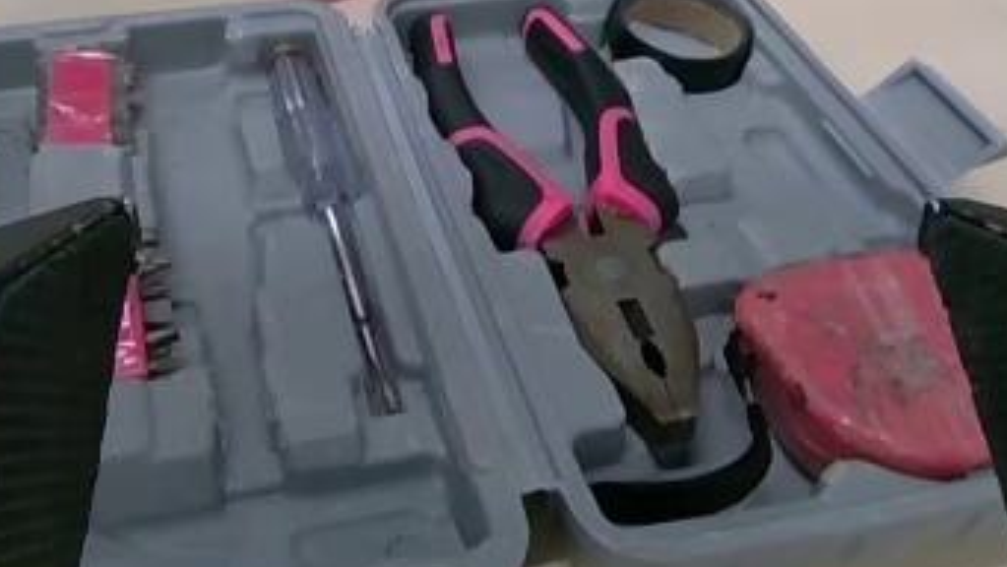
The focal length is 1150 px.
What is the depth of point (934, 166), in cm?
29.3
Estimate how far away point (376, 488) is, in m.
0.220
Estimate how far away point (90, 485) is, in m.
0.088
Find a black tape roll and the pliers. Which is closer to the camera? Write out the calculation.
Black tape roll: pixel (657, 7), depth: about 35.5 cm
Pliers: pixel (624, 302), depth: about 25.5 cm
Depths: 25.5 < 35.5
Closer to the camera: pliers
